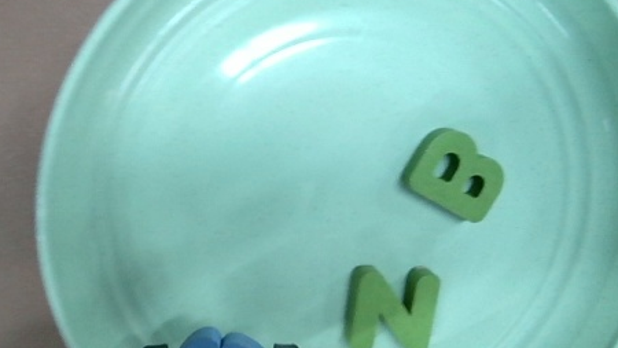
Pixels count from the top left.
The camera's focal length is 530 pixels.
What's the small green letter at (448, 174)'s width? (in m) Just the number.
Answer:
0.031
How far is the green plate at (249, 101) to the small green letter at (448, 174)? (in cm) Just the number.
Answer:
7.2
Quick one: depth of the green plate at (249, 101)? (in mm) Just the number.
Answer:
176
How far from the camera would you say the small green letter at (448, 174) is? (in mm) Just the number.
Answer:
181
